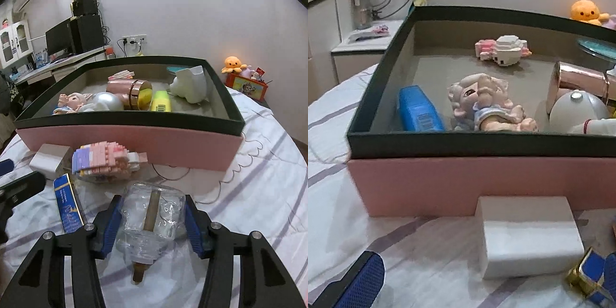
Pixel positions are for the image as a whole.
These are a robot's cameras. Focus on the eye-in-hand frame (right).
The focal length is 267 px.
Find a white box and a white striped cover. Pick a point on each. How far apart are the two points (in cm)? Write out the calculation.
White box: pixel (528, 234), depth ≈ 12.4 cm
White striped cover: pixel (325, 203), depth ≈ 13.7 cm
Difference across the image ≈ 11.8 cm
Depth difference = 13.7 − 12.4 = 1.3 cm
Straight-line distance = √(difference across the image² + depth difference²) = √(11.8² + 1.3²) = 11.9 cm
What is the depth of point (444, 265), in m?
0.13
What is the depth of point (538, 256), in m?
0.12
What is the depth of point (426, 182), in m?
0.12
